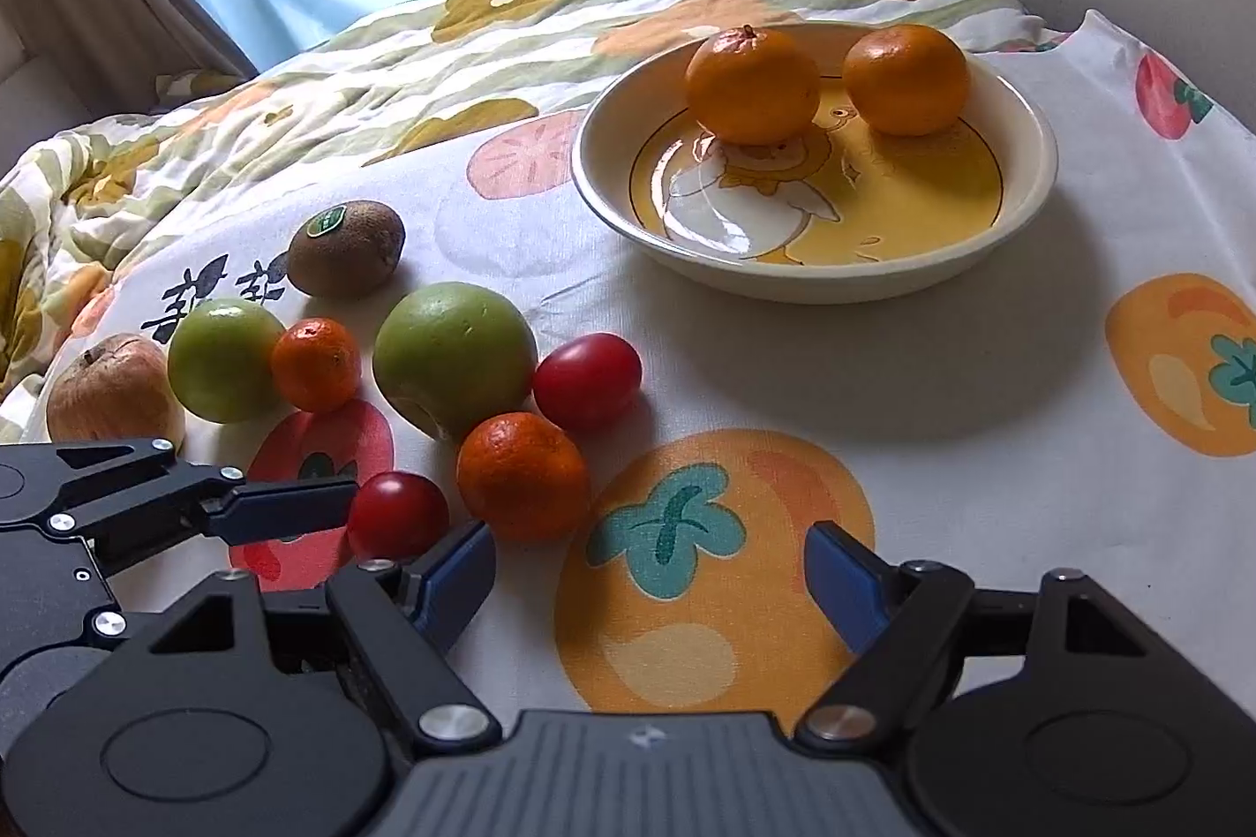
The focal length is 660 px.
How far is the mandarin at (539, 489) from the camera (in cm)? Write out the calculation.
True span ≈ 4.0 cm
Edges: (468, 434), (582, 522)
Span in the image = √((582 − 468)² + (522 − 434)²) = 144 px
Distance from the camera = focal length × true span ÷ span in the image = 660 × 4.0 ÷ 144 = 18.3 cm
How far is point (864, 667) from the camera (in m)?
0.067
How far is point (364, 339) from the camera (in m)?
0.265
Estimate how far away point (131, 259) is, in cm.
82.3
